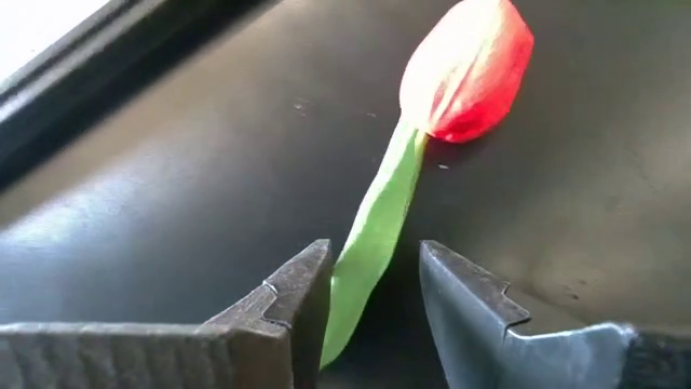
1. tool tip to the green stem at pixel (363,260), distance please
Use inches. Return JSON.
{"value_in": 0.3}
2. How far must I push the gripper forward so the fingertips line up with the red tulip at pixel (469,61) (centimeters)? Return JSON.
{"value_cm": 1.2}
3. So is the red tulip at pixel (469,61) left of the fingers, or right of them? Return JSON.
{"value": "right"}
